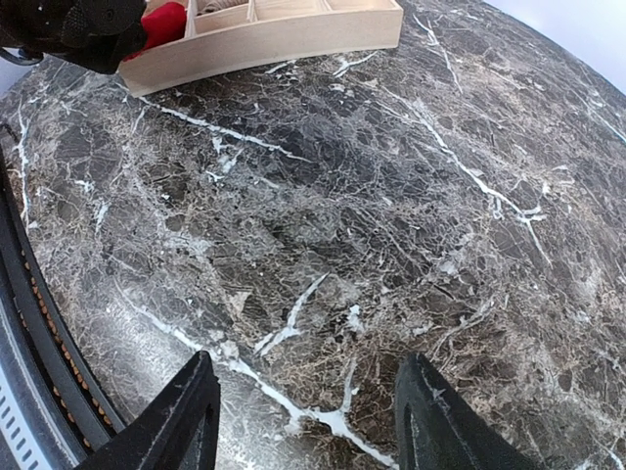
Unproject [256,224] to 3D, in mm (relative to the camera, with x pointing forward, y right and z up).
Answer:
(249, -35, 8)

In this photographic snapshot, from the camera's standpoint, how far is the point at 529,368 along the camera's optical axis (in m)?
0.191

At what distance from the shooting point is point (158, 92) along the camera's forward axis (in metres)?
0.325

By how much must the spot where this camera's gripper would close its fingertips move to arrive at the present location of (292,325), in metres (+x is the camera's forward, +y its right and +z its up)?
(0.136, -0.008, -0.029)

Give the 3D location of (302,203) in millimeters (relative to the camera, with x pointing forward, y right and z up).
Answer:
(256, -1, 25)

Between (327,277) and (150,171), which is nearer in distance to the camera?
(327,277)

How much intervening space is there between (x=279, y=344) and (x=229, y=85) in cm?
25.8

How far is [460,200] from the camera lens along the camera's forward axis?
251mm

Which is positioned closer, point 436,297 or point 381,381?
point 381,381

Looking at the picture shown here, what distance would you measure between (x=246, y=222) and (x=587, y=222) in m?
0.309

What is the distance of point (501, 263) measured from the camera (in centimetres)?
22.6

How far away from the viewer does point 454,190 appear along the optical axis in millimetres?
255

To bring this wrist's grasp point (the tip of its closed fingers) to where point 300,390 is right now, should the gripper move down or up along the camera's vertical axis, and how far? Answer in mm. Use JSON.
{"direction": "down", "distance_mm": 68}

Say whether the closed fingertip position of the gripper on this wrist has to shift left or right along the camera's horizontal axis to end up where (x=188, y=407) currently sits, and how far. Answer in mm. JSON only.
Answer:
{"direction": "left", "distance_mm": 23}

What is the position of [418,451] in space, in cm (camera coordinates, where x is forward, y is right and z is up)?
(6.4, 2.7, -5.0)

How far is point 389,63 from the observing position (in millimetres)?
326

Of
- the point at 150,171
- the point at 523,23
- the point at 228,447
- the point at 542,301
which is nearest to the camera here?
the point at 228,447

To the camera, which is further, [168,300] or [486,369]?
[168,300]

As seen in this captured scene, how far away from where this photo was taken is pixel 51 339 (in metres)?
0.216

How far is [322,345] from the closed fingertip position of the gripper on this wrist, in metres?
0.137

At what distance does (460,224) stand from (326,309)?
0.123 m

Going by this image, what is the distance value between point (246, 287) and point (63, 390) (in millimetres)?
176

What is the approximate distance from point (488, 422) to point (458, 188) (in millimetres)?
182

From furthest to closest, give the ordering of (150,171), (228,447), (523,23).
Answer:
(523,23) → (150,171) → (228,447)

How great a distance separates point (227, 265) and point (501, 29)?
0.488 meters

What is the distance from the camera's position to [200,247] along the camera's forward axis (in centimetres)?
24.4

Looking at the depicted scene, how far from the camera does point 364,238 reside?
241 millimetres
